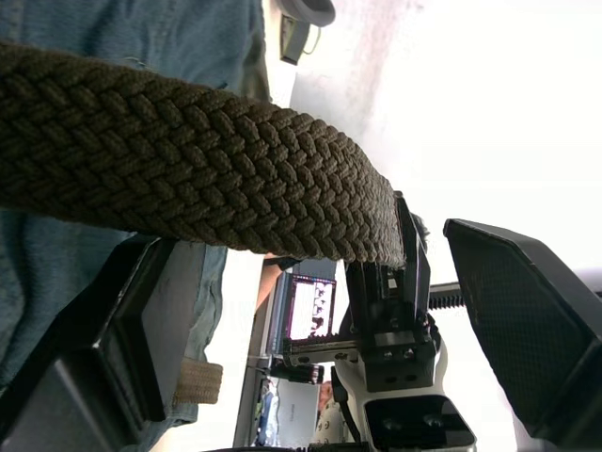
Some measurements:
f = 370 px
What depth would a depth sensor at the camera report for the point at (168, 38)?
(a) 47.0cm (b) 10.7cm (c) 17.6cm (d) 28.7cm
c
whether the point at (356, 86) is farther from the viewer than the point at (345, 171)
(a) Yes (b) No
a
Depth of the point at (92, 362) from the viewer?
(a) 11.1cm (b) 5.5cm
b
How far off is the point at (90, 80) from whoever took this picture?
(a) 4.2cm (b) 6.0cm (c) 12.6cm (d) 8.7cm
b
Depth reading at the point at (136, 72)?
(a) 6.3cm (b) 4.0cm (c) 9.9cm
a
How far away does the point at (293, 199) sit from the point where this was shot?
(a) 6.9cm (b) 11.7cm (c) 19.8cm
a
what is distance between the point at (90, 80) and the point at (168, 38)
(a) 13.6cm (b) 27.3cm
a
